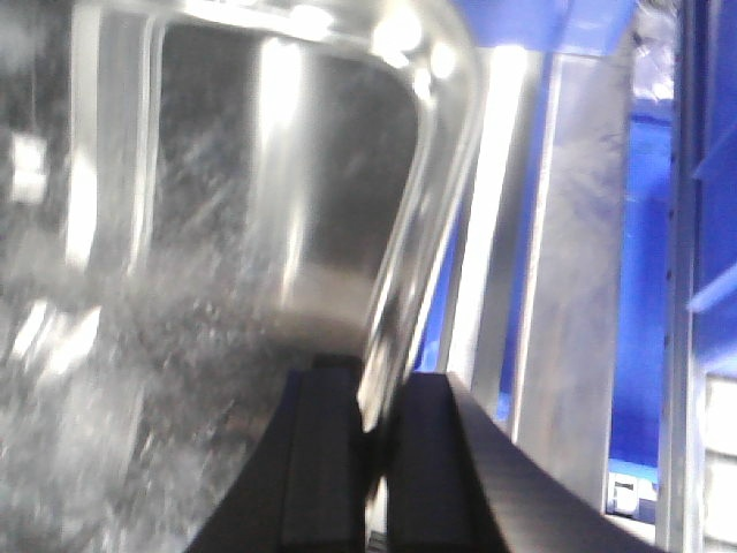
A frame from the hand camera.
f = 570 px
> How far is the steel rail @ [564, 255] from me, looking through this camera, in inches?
approx. 10.1 in
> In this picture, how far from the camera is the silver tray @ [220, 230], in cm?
approx. 20.2 cm
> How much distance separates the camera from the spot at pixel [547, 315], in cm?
approx. 24.8 cm
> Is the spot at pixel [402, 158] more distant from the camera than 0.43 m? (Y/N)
N
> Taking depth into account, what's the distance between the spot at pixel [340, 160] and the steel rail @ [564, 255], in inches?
approx. 4.7 in
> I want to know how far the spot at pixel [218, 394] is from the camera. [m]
approx. 0.195 m
